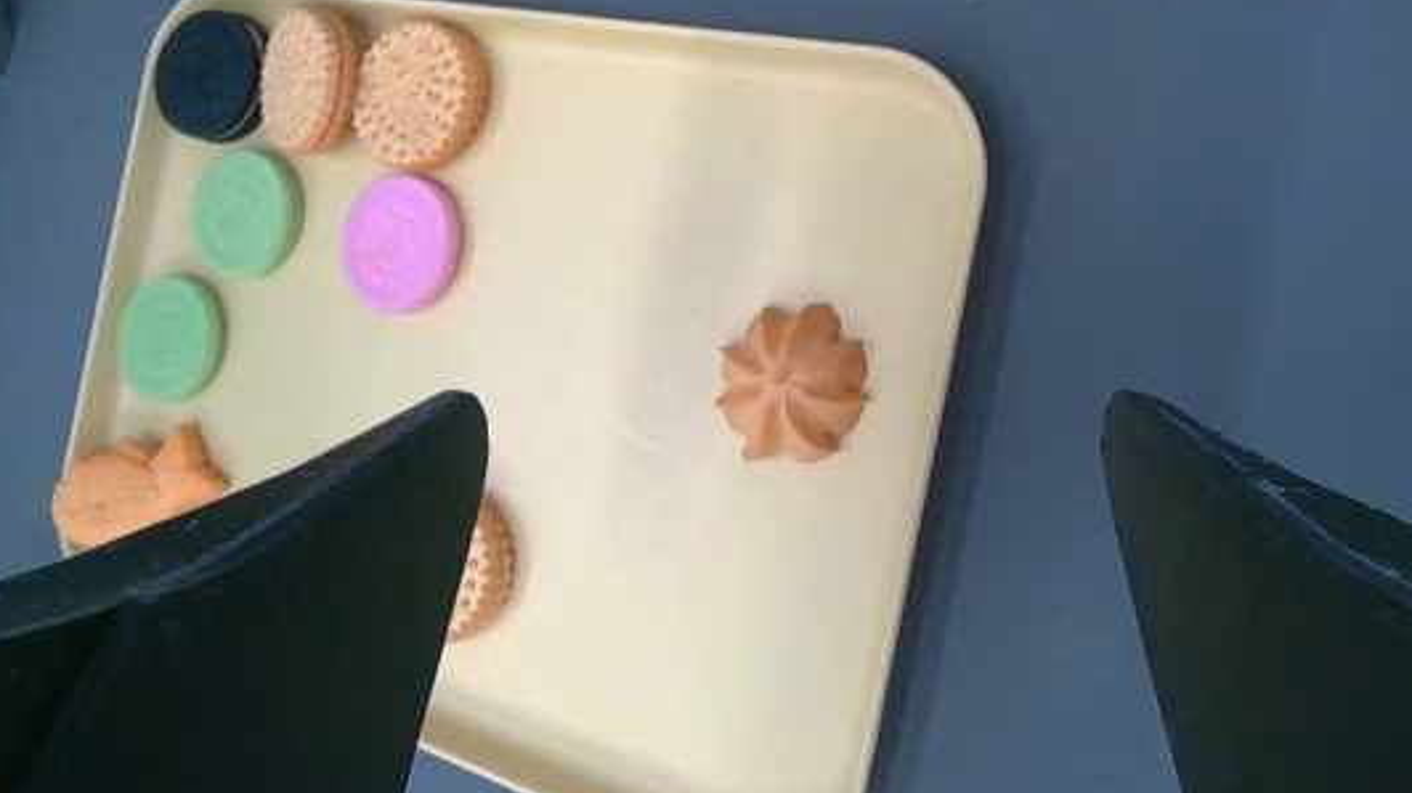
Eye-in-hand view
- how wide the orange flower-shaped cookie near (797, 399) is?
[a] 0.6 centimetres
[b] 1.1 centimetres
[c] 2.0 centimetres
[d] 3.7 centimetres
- [d] 3.7 centimetres
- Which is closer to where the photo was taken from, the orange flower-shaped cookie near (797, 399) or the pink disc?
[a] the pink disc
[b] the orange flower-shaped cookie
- [b] the orange flower-shaped cookie
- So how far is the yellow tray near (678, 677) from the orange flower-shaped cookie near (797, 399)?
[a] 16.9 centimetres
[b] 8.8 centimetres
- [b] 8.8 centimetres
